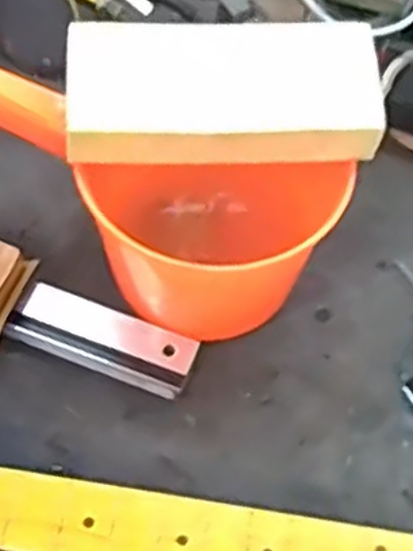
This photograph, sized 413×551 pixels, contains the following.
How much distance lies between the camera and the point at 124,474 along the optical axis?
513 millimetres

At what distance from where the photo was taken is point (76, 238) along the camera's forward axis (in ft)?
1.874

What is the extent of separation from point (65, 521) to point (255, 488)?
0.393 ft

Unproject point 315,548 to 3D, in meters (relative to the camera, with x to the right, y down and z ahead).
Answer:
(0.061, 0.154, 0.465)

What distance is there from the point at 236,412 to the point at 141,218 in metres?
0.142

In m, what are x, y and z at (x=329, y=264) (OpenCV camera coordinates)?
(0.085, -0.008, 0.574)

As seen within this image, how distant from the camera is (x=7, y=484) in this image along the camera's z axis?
0.475 metres

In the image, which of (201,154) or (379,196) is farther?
(379,196)

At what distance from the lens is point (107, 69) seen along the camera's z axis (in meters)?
0.450

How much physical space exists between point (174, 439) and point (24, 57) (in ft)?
1.057

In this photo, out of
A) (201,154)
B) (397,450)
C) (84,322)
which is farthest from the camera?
(84,322)

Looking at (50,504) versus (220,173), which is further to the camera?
(220,173)

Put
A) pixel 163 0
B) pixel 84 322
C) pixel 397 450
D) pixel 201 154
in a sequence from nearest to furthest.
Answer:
1. pixel 201 154
2. pixel 397 450
3. pixel 84 322
4. pixel 163 0

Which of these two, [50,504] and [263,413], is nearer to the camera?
[50,504]

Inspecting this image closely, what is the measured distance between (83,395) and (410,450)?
21.0 centimetres

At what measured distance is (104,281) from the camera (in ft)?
1.801

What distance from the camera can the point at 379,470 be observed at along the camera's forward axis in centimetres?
51.3

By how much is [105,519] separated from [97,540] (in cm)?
1.3

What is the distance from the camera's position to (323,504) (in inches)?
19.82

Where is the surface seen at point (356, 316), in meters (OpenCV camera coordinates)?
(0.101, 0.028, 0.558)

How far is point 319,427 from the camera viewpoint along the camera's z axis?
52.5cm

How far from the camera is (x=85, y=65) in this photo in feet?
1.478
